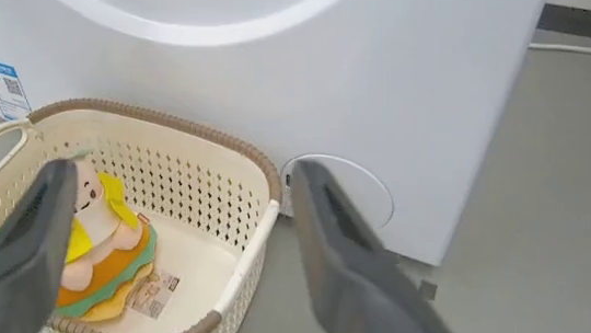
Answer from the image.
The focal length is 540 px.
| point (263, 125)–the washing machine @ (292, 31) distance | 12 cm |
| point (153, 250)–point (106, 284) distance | 6 cm |
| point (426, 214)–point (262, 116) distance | 18 cm |
